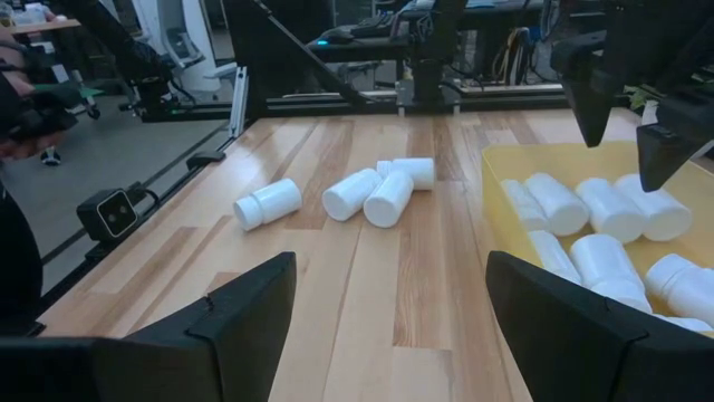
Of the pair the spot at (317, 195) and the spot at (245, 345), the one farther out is the spot at (317, 195).
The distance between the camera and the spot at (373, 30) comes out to 1238 mm.
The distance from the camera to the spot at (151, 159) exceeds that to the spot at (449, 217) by 2073 mm.
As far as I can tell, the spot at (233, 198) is 481 mm from the camera.
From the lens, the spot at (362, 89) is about 886 mm away.
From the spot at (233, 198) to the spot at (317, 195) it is 113 mm.
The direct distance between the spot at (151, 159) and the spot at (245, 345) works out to 2809 mm.
